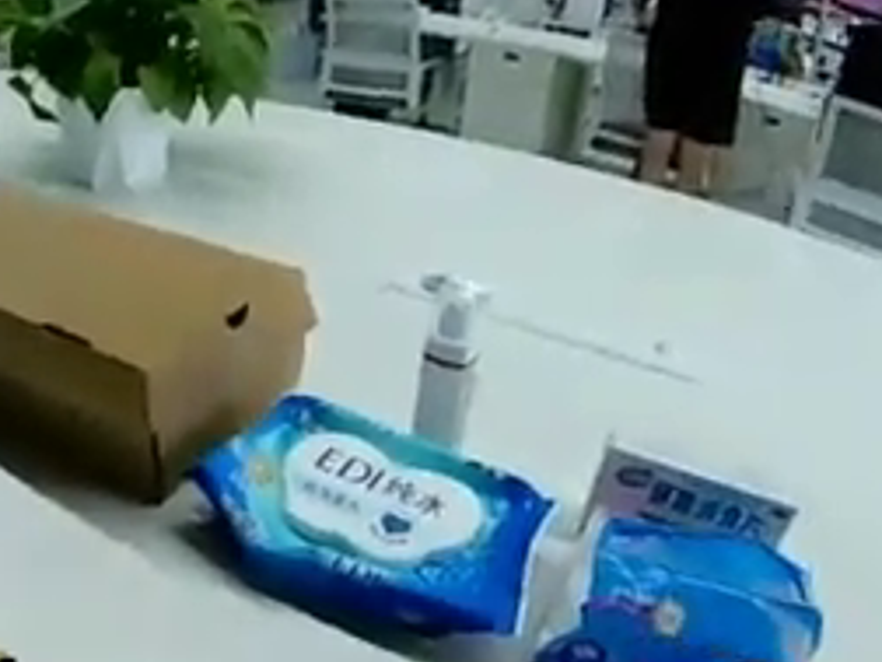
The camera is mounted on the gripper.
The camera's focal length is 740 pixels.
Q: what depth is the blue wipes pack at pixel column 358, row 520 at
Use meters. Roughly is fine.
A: 0.36
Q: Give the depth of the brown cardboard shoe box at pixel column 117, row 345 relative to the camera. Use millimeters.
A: 376
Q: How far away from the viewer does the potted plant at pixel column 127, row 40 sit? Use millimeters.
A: 766
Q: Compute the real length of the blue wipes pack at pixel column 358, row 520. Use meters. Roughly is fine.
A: 0.17
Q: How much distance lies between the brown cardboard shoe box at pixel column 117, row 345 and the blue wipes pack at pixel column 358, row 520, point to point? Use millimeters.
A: 155
